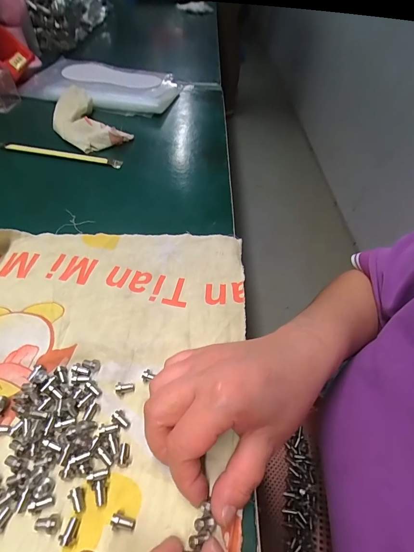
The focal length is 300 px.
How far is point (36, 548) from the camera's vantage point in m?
0.179

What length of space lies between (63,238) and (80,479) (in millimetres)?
244

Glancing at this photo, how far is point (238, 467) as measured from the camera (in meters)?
0.184

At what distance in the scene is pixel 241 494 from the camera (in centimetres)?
17.9

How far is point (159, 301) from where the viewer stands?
29.1 cm

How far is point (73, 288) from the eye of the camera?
0.990ft

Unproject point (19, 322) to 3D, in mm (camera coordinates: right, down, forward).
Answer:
(-170, 42, 276)

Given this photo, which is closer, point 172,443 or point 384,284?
point 172,443

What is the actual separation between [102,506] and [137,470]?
0.027 m

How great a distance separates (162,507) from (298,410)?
0.343 ft

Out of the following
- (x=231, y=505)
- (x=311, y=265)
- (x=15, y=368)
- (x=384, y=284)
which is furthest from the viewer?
(x=311, y=265)

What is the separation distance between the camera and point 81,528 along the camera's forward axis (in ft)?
0.607

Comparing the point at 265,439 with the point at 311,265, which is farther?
the point at 311,265

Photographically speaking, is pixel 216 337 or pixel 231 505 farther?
pixel 216 337

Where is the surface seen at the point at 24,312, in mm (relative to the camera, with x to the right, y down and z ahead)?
(-169, 34, 282)

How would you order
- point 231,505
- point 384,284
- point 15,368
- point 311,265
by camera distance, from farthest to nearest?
point 311,265 > point 384,284 > point 15,368 > point 231,505

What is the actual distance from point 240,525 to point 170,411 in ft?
0.264

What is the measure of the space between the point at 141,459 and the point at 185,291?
147 mm

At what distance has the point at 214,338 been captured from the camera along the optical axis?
270 mm

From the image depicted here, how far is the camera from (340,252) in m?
1.809

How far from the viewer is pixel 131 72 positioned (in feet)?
2.396

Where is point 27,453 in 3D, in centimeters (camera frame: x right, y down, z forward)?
(-12.1, 12.0, 20.5)

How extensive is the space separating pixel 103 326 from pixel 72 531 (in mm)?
141
